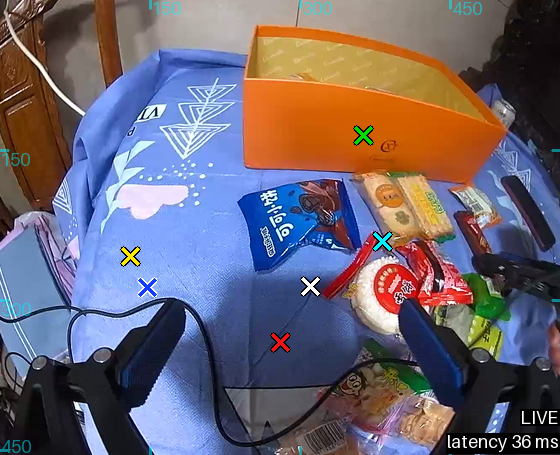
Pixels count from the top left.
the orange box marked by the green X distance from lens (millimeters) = 255
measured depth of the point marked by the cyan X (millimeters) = 259
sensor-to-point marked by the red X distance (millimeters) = 202
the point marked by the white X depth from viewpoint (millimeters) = 230
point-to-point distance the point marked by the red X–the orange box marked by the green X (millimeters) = 218
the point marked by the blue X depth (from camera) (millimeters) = 216
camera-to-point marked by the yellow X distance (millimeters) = 231
